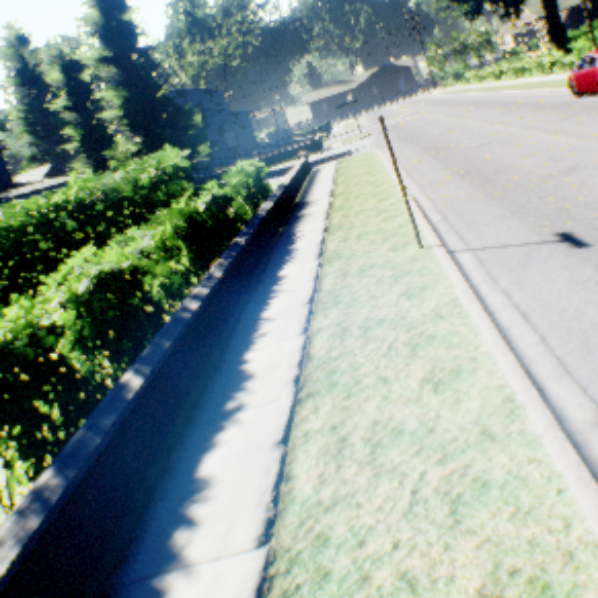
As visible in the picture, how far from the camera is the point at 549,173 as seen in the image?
13.2 meters

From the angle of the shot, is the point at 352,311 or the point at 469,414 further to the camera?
the point at 352,311

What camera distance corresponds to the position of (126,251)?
9533 mm

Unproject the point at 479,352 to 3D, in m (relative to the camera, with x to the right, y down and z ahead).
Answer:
(1.71, 0.45, 6.29)

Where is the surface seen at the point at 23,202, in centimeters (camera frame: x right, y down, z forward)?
(-710, -260, 1691)

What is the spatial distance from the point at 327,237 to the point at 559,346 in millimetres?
8243

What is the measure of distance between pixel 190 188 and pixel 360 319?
894cm

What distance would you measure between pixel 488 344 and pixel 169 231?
19.4ft

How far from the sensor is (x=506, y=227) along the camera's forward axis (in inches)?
413

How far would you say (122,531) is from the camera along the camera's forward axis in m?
5.49

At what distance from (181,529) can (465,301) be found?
409 cm

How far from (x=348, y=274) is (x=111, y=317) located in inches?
157

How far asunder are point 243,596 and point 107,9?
44.0 meters

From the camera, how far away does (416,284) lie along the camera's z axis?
29.1ft

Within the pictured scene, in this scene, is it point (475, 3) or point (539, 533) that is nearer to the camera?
point (539, 533)

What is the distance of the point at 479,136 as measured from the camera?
22.8 m

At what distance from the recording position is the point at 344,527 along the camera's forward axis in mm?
4560

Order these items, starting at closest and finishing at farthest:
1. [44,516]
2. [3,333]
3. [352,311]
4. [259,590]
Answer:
[259,590]
[44,516]
[3,333]
[352,311]

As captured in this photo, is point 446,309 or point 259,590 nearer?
point 259,590

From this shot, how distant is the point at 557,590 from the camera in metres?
3.49

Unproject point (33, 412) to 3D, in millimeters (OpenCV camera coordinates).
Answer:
(-2249, 909, 5830)

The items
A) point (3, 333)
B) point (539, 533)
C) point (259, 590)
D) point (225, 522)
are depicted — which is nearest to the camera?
point (539, 533)

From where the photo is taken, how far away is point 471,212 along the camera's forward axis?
12.2 m
